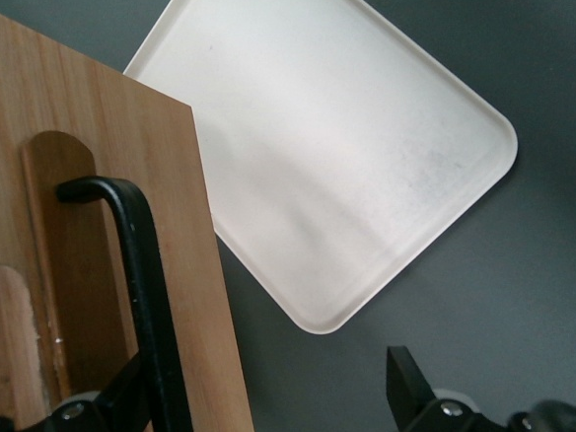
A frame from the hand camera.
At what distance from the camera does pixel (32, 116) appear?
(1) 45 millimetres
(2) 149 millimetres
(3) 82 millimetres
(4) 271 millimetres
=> (2)
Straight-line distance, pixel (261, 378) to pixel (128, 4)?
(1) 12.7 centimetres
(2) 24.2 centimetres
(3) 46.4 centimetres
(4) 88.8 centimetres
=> (3)
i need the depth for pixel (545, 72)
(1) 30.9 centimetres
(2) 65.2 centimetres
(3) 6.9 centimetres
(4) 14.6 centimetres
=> (1)
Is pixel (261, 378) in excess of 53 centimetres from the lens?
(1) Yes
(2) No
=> (2)
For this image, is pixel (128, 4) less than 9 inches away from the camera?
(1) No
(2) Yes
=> (1)
